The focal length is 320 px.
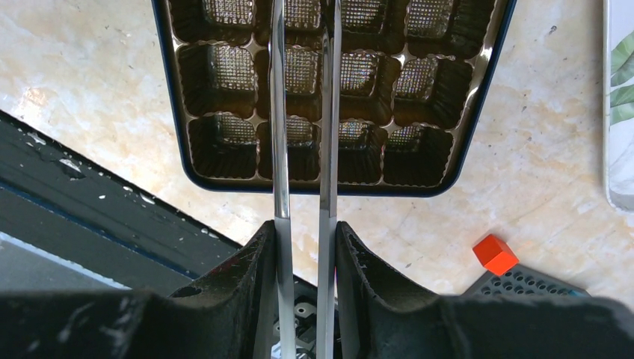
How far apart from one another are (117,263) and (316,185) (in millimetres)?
241

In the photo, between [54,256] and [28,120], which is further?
[54,256]

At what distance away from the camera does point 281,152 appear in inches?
4.99

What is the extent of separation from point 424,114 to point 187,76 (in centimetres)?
15.3

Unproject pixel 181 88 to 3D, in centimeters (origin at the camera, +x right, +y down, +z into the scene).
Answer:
(-7.9, -5.4, 18.8)

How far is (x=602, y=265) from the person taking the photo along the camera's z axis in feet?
1.139

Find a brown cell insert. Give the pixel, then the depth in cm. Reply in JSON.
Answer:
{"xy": [361, 78], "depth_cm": 22.2}

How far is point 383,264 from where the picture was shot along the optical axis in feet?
0.306

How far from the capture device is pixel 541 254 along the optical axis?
0.337 meters

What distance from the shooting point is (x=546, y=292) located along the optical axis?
0.350m

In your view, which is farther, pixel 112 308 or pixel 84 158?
pixel 84 158

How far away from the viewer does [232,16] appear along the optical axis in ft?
0.674

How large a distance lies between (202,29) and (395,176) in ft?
0.509

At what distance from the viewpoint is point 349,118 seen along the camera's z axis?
211mm

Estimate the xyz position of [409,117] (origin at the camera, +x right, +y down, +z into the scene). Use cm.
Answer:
(6.1, -4.3, 21.4)

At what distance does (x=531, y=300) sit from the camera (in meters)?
0.034

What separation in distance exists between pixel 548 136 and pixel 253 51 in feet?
0.806

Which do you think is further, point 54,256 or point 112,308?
point 54,256
